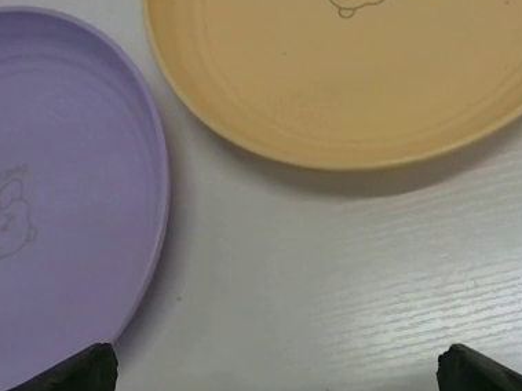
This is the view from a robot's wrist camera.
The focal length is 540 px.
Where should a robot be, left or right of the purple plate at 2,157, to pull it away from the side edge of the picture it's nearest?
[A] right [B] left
A
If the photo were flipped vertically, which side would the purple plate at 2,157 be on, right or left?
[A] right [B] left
B
